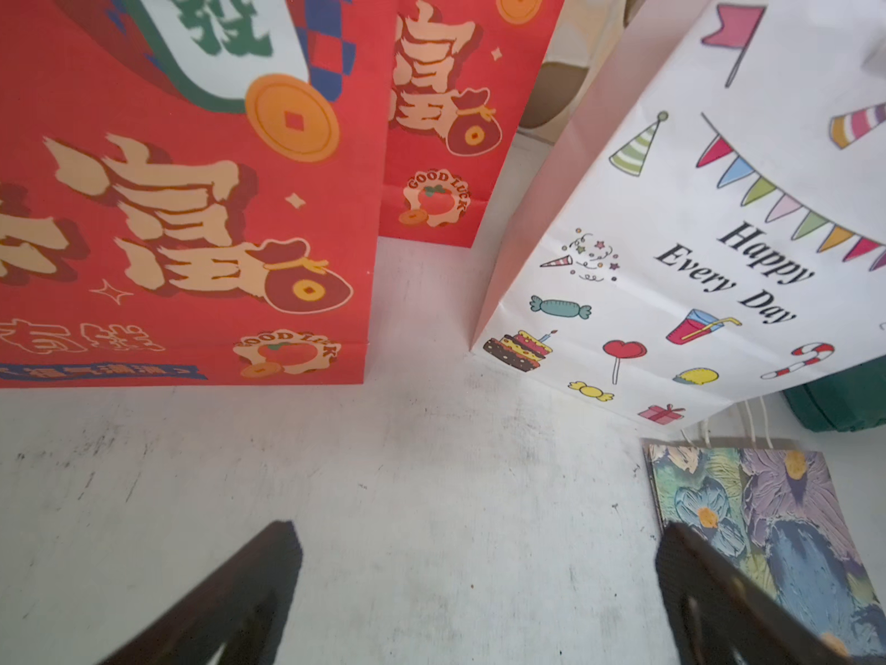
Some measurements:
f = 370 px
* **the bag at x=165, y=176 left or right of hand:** left
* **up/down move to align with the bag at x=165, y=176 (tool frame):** 8 centimeters up
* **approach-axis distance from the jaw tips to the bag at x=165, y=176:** 7 centimeters
